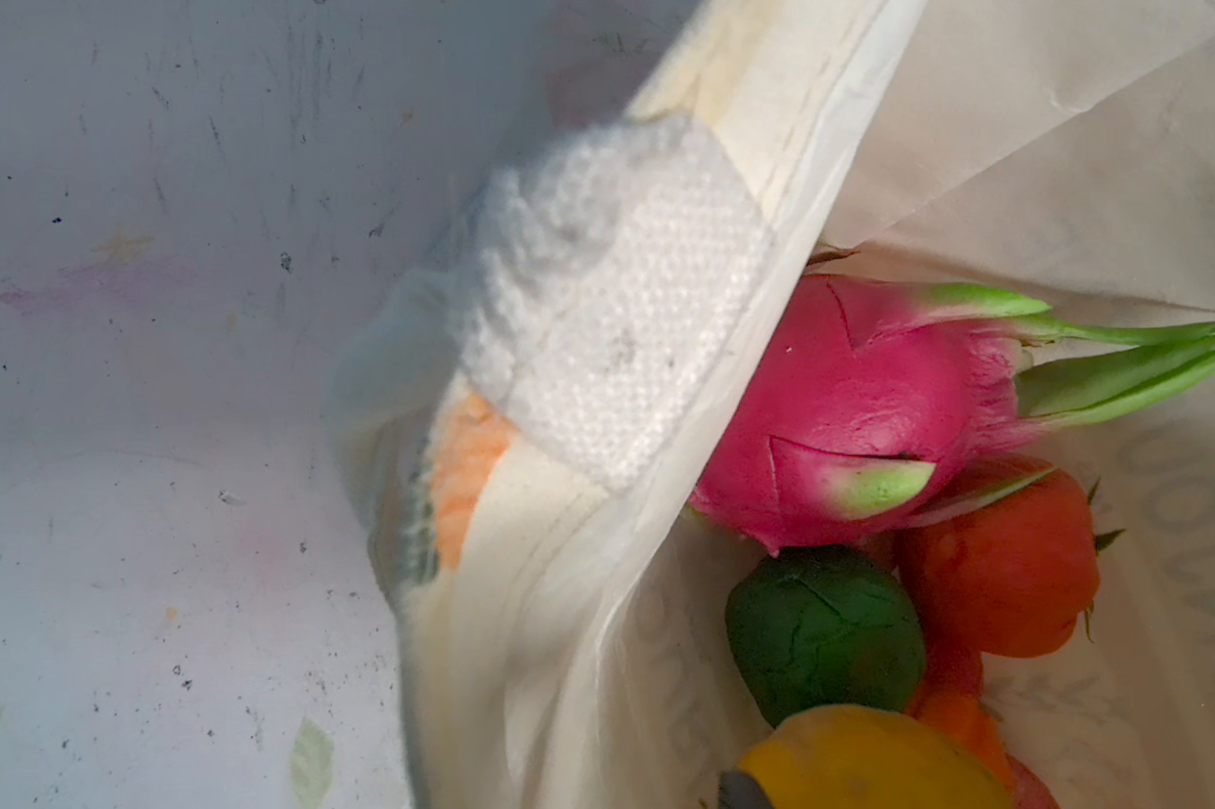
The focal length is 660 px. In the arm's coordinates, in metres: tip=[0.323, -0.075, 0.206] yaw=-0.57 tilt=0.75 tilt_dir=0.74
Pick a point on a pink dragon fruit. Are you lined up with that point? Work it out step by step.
Pink dragon fruit: pixel (841, 404)
Where the gripper would land if it went straight down: (491, 671)
Gap right in the image ~ 0.076 m
Gap up in the image ~ 0.072 m
Image right, in the arm's axes = (cos(yaw), sin(yaw)) = (cos(-0.57), sin(-0.57)) = (0.842, -0.540)
Image up, in the arm's axes = (-sin(yaw), cos(yaw)) = (0.540, 0.842)
Move = gap right * image right + gap up * image up = 0.076 * (0.842, -0.540) + 0.072 * (0.540, 0.842) = (0.103, 0.020) m
Target = tip + move = (0.323, -0.075) + (0.103, 0.020) = (0.426, -0.055) m
Length of the move = sqrt(0.103**2 + 0.020**2) = 0.105 m
Lined up (within 0.02 m)? 0.105 >= 0.02, so no
